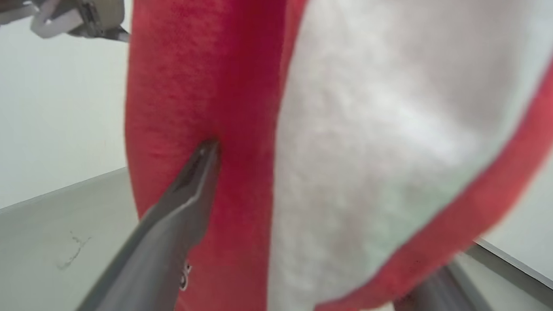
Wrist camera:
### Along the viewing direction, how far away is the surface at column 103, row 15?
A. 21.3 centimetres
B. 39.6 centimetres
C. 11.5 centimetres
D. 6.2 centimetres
C

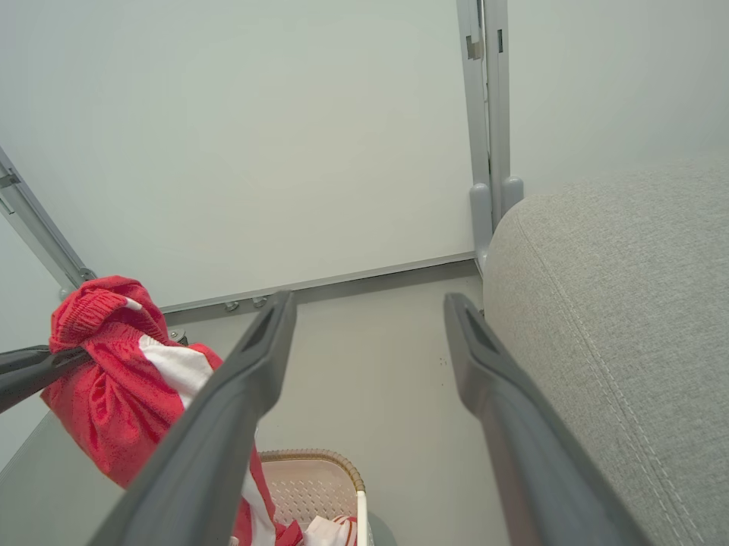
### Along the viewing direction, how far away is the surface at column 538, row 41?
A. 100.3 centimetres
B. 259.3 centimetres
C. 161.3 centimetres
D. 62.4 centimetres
D

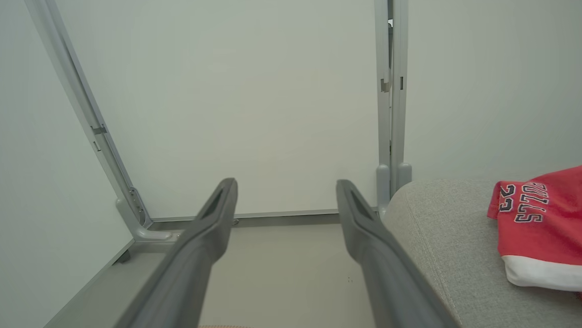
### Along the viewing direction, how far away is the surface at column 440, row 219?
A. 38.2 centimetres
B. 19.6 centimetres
A

